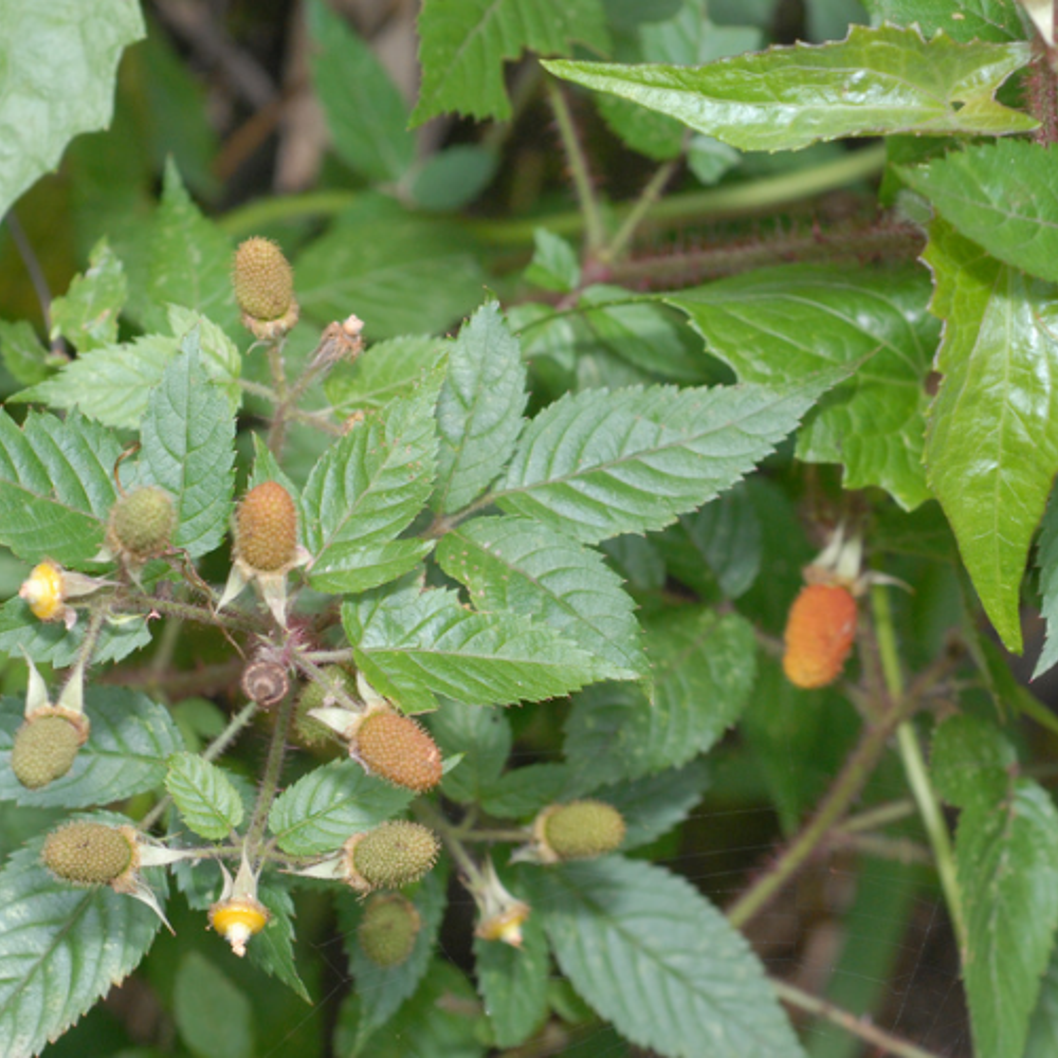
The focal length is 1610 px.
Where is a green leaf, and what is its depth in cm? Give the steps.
Pixel: (826, 89)
Edges: (551, 73), (1029, 56)
Size in the image = sqrt((1029 - 551)**2 + (73 - 56)**2) = 478 px
Real size ~ 6.1 cm
Depth = focal length * real size / size in the image = 1610 * 6.1 / 478 = 20.5 cm
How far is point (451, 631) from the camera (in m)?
0.196
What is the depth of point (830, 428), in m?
0.240
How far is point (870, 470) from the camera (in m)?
0.239
